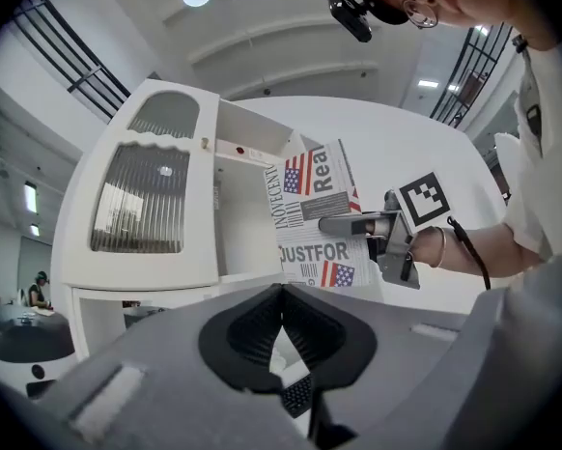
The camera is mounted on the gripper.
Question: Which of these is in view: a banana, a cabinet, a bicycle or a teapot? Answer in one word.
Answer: Cabinet

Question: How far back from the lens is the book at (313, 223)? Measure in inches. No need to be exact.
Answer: 11

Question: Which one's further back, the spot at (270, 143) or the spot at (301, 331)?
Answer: spot at (270, 143)

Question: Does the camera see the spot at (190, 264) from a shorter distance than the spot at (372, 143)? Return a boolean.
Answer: true

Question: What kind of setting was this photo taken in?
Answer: It was taken indoors, in a room with pale walls and ceiling lights.

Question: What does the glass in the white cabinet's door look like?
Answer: The glass has a ribbed texture of vertical lines.

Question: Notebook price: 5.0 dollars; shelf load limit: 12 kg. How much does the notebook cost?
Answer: 5.0 dollars

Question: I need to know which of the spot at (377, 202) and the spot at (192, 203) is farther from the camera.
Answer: spot at (377, 202)

